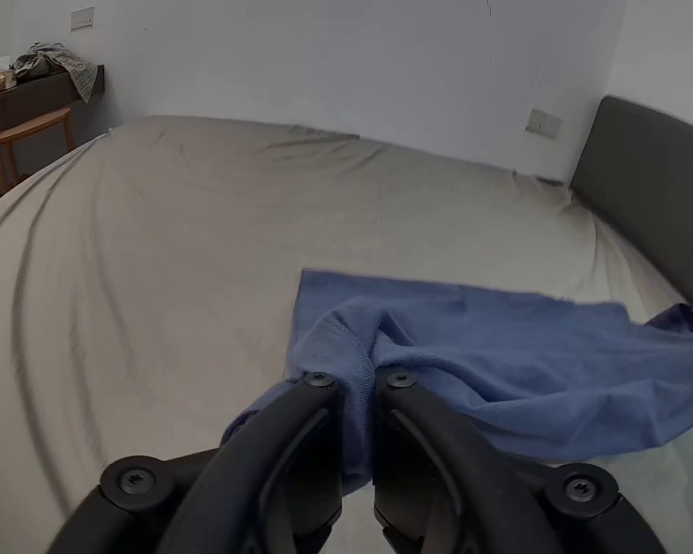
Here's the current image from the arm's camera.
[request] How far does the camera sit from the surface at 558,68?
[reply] 0.835 meters.
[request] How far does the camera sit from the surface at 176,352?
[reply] 0.326 meters.
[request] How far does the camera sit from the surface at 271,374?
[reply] 0.335 meters.
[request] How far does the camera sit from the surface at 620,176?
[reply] 0.810 meters.
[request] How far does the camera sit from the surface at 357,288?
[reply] 0.439 meters.
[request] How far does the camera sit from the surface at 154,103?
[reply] 1.012 meters.
